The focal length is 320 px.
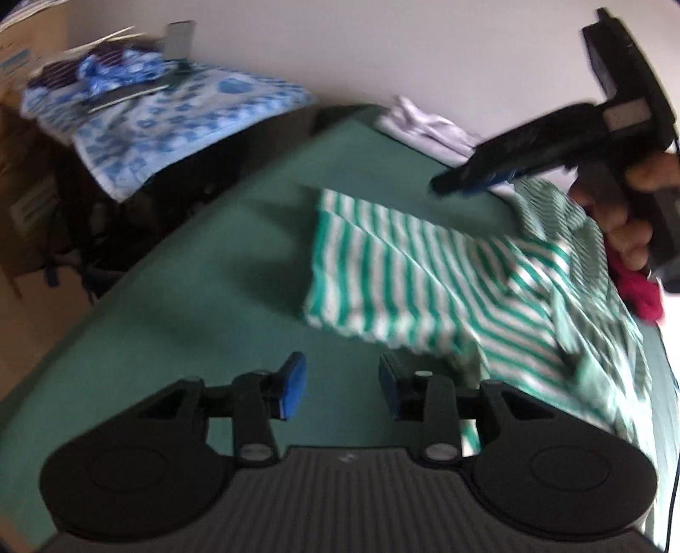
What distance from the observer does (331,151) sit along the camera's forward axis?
35.0cm

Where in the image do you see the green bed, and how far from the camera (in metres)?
(179, 323), 0.161 metres

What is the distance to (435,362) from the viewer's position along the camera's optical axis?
0.671 ft

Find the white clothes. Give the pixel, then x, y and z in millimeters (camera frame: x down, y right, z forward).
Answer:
[429, 128], at (-233, 118, 427)

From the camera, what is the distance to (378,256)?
0.240 metres

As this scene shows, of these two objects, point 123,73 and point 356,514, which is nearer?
point 356,514

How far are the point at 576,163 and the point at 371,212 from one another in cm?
18.2

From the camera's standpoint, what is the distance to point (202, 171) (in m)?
0.489

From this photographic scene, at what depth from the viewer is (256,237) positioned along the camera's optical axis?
0.223 meters

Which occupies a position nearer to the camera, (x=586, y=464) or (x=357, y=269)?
(x=586, y=464)

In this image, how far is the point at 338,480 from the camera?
0.048m

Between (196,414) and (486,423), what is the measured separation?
79mm

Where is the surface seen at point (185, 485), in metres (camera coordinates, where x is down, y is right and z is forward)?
(0.037, -0.030, 0.042)

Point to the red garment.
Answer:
(642, 298)

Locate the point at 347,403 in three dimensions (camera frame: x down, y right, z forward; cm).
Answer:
(6.7, -0.2, 16.7)

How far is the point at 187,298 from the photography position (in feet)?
0.567

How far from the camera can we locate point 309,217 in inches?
10.16

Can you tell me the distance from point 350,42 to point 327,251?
521 millimetres

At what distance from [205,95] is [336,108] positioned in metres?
0.283

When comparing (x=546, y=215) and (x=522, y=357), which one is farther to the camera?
(x=546, y=215)
